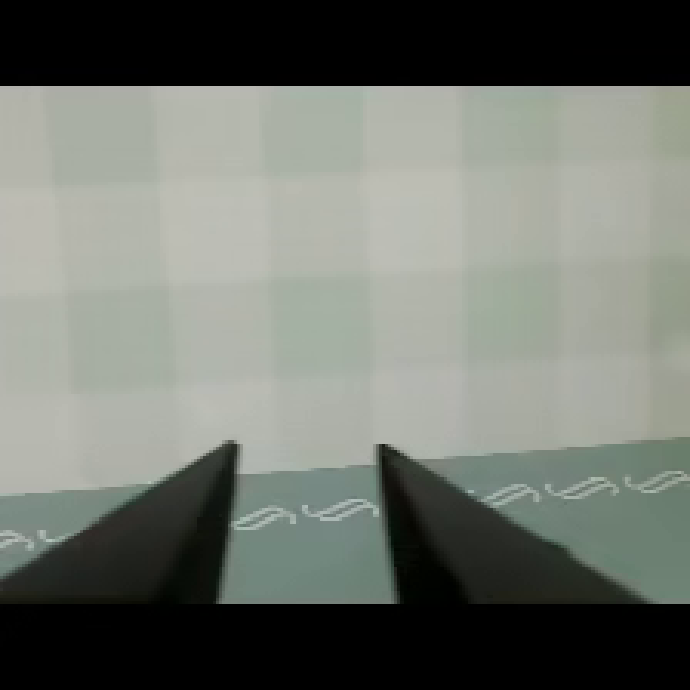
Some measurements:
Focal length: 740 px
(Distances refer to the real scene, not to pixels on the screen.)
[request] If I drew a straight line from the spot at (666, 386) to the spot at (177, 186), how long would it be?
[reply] approx. 8.6 inches
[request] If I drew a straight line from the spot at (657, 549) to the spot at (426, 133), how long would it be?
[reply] approx. 8.0 inches
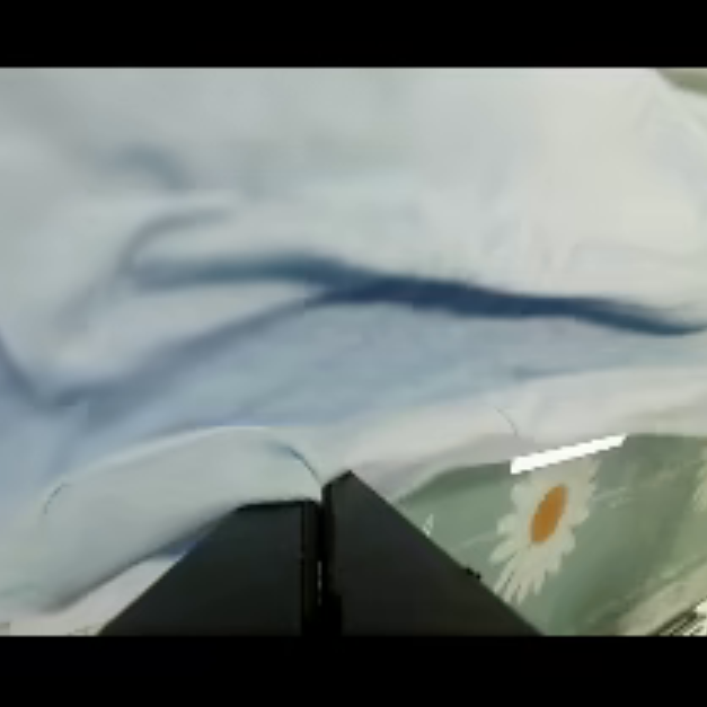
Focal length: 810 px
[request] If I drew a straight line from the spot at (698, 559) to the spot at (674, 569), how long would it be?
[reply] approx. 2.2 inches
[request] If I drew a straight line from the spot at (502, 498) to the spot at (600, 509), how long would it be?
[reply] approx. 5.4 inches
